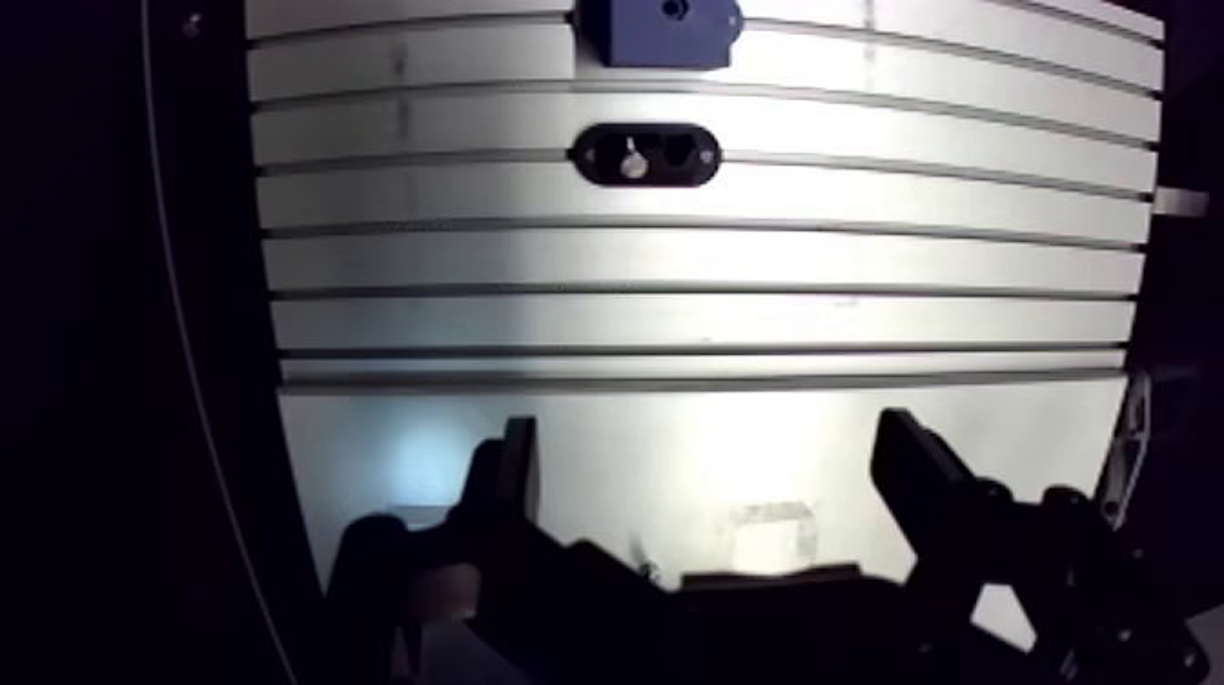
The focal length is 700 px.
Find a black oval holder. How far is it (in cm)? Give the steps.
Position in the image: (647, 153)
Opposite edges: (567, 154), (720, 154)
Apparent size = 720 - 567 = 153 px
Actual size ≈ 10.9 cm
Distance = focal length · actual size / apparent size = 700 · 10.9 / 153 = 49.9 cm
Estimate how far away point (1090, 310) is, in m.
0.53
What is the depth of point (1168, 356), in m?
0.55
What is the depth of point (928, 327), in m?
0.54
